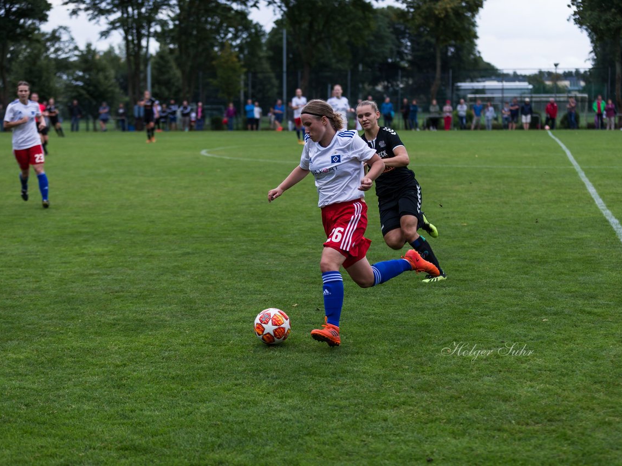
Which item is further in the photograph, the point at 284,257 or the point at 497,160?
the point at 497,160

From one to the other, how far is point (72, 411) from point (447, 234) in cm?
680

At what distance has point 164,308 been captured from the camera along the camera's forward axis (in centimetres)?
695

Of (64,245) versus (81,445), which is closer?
(81,445)

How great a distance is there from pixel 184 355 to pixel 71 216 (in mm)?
7664

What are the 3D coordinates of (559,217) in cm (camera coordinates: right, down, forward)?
(361, -23, 1159)

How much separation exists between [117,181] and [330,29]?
39828 millimetres

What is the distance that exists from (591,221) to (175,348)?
291 inches

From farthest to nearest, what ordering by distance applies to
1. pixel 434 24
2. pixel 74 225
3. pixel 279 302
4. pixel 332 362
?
pixel 434 24, pixel 74 225, pixel 279 302, pixel 332 362

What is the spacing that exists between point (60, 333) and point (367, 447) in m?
3.17

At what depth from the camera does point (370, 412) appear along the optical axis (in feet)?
14.6

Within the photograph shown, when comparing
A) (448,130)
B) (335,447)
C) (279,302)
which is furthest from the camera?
(448,130)

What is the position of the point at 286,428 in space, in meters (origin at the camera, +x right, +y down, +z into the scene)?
(-0.13, 1.05, 4.27)

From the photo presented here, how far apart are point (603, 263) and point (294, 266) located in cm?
328

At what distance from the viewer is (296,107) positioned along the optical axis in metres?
31.7

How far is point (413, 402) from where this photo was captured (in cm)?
458

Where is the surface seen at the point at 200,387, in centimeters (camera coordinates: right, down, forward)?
(-68, 96, 493)

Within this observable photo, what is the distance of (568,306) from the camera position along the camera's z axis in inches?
264

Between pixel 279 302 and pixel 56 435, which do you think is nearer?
pixel 56 435

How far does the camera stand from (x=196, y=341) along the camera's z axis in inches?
234

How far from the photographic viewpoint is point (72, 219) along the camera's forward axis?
12.3m

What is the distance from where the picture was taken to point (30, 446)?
4099 millimetres

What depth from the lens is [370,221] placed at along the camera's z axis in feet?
38.6
